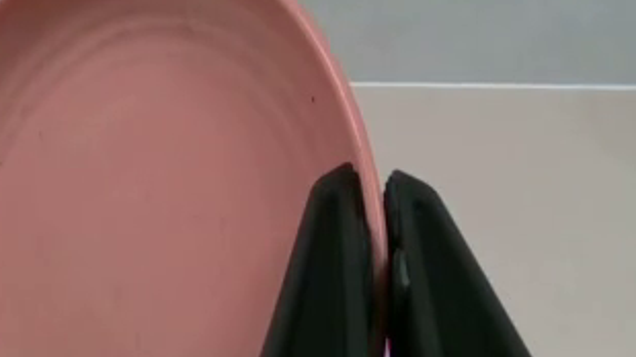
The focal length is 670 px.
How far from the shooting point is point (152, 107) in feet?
0.54

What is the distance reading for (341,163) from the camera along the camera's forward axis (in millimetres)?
127

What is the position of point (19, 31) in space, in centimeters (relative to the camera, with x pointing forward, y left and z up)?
(17.2, 7.5, 3.7)

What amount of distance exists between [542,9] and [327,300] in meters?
0.62

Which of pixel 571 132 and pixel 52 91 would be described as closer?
pixel 52 91

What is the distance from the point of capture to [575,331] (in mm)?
415

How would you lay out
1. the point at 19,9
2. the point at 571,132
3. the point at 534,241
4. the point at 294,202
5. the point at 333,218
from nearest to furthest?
the point at 333,218
the point at 294,202
the point at 19,9
the point at 534,241
the point at 571,132

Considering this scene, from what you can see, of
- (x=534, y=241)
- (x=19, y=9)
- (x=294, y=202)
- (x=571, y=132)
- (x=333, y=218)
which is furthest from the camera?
(x=571, y=132)

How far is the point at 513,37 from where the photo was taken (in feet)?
2.19

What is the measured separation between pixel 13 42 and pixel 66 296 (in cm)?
6.7

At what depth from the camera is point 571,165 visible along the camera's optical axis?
0.56m

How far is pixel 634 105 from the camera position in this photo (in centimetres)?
62.6

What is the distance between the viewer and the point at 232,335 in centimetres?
14.6

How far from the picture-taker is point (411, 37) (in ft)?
2.30

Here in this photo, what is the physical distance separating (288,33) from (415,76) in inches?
23.76

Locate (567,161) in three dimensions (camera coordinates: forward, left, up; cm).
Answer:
(56.9, -21.1, 1.4)

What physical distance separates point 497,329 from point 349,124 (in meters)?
0.05

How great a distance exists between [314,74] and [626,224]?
0.43 metres

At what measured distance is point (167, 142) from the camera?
0.527ft

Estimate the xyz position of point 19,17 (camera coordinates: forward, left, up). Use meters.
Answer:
(0.169, 0.074, 0.040)

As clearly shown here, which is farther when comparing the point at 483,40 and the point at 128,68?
the point at 483,40

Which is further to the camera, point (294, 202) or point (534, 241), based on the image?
point (534, 241)

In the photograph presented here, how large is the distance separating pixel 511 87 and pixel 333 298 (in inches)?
25.11
